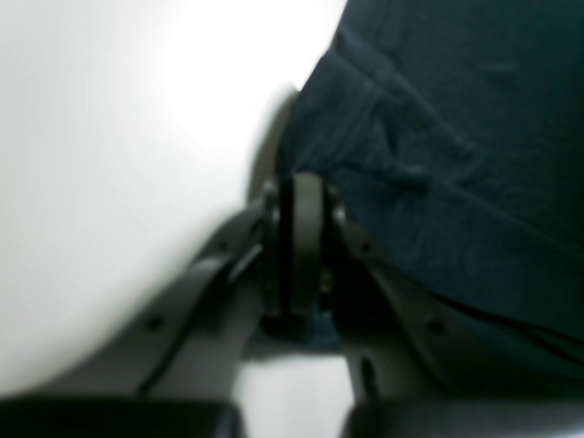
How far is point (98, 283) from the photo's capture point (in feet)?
0.371

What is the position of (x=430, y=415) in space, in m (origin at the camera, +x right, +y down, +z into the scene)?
(0.016, 0.023, 0.038)

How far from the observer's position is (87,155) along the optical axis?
0.111m

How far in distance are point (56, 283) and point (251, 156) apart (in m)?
0.082

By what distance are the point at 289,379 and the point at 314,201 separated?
92mm

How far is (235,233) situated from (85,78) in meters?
0.076

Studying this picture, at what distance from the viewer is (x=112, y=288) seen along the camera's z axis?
0.115 metres

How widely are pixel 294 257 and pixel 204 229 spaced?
4.7 cm

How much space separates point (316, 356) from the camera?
0.154 meters

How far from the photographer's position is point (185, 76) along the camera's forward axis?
12.5cm

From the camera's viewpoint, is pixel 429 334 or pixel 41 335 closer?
pixel 429 334

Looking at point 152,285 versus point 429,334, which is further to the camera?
point 152,285

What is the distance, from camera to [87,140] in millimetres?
111

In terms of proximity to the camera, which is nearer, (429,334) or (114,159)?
(429,334)

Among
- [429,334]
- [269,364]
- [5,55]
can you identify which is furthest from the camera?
[269,364]

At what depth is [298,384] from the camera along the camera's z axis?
0.151 meters

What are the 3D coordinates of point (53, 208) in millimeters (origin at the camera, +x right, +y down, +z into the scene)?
(-77, -3, 107)

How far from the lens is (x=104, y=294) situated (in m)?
0.114

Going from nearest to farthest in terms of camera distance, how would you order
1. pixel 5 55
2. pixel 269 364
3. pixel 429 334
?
1. pixel 429 334
2. pixel 5 55
3. pixel 269 364

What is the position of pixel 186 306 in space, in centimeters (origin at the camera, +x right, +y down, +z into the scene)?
(-2.1, 1.8, 6.6)

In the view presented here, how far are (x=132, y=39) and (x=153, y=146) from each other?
0.038 m

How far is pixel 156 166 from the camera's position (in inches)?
4.77

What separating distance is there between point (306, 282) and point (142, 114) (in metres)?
0.083
